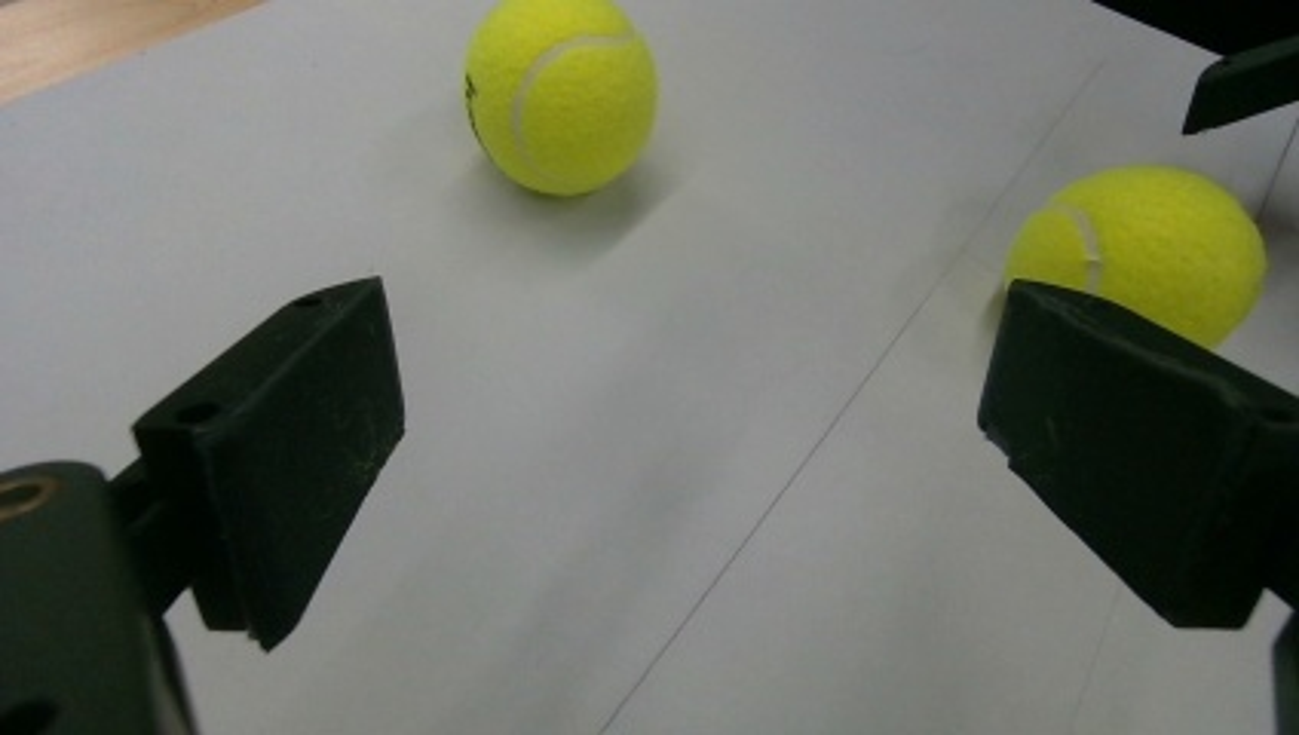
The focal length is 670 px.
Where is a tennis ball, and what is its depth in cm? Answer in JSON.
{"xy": [562, 81], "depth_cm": 19.9}
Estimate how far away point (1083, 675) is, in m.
0.18
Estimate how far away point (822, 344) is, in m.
0.23
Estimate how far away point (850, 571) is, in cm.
18.3
